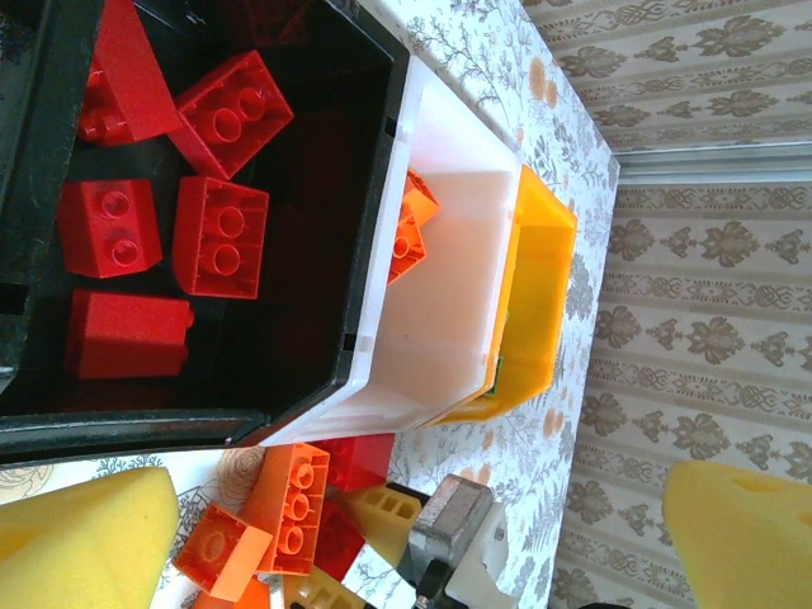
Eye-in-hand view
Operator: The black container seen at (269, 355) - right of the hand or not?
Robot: no
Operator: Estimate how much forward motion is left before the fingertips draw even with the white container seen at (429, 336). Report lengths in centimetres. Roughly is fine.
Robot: roughly 20 centimetres
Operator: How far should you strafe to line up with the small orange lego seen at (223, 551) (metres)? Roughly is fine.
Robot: left: 0.09 metres
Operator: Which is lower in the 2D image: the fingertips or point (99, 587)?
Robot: point (99, 587)
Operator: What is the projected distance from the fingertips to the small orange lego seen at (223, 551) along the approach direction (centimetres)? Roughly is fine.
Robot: roughly 8 centimetres
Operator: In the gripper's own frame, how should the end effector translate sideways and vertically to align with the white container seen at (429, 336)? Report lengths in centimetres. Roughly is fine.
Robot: right: 1 centimetre, down: 8 centimetres
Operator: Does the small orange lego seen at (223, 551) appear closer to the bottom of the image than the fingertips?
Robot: yes
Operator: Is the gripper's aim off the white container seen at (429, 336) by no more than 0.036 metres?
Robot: no
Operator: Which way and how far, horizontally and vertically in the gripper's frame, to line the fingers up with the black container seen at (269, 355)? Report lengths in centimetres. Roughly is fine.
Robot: left: 6 centimetres, down: 4 centimetres
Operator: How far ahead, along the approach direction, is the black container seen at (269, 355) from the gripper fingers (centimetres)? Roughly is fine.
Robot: roughly 11 centimetres
